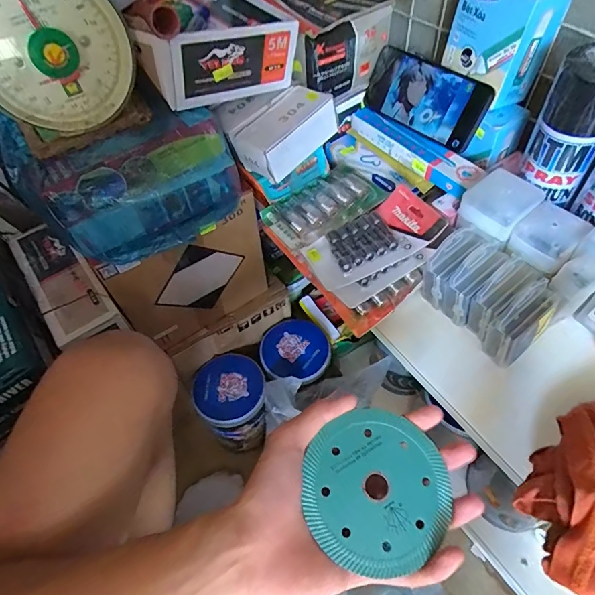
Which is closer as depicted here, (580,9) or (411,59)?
(580,9)

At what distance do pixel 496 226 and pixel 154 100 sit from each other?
38.2 cm

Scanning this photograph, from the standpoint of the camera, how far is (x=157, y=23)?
0.38 m

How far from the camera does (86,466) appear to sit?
1.027ft

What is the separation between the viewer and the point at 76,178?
1.359 ft

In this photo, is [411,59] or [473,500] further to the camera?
[411,59]

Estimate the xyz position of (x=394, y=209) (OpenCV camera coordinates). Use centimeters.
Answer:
(11.3, -10.2, 48.7)

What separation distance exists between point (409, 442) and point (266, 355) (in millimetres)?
413

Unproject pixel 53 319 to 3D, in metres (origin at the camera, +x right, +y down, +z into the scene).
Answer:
(-0.289, 0.026, 0.498)

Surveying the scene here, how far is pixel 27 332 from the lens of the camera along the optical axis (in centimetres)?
50.3

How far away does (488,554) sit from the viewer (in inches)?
24.63

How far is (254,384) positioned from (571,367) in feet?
1.39

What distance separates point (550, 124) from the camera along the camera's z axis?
1.320ft

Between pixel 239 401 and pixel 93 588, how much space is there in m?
0.40

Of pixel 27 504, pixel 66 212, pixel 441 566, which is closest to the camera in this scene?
pixel 441 566

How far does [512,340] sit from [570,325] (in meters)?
0.10

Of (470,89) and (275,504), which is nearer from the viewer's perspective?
(275,504)

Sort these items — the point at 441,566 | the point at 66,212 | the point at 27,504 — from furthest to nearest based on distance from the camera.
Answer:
the point at 66,212, the point at 27,504, the point at 441,566

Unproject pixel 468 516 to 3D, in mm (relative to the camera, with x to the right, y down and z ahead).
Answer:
(111, 143, 274)

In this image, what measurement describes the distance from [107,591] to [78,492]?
0.08 m

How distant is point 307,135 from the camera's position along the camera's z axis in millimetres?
488

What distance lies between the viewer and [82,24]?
0.39 meters

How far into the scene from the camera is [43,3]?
37.4 cm
